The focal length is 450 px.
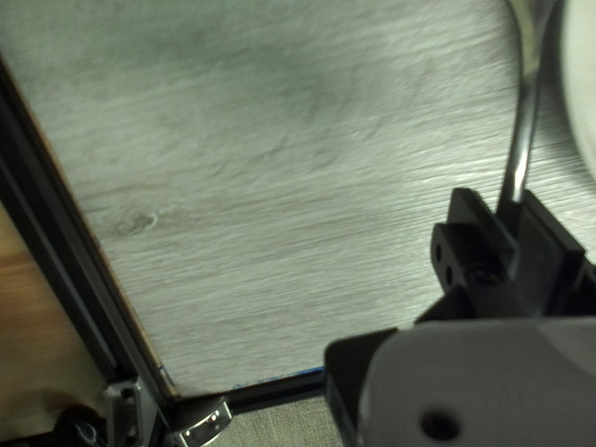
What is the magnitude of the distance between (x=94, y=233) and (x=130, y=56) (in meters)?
0.088

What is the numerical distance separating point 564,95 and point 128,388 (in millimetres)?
274

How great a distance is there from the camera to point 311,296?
249mm

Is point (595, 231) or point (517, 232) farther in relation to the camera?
point (595, 231)

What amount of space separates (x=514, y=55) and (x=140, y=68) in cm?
16.7

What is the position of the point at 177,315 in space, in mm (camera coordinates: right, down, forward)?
(-66, 51, 248)

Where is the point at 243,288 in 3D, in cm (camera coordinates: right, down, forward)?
(-2.9, 3.5, 24.4)

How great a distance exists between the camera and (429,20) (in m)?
0.193

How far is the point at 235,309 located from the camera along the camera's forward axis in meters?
0.249

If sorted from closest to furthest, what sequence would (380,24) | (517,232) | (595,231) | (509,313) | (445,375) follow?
(445,375), (509,313), (517,232), (380,24), (595,231)

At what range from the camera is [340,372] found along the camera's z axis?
97 mm

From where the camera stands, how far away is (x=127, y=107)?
20.0cm

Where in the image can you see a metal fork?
(525, 136)

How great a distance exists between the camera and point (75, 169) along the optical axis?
21.0cm

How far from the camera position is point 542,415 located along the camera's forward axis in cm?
6.4

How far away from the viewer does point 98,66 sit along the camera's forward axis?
0.192 meters

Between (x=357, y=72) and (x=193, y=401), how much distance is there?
21.3cm

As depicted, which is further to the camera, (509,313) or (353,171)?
(353,171)
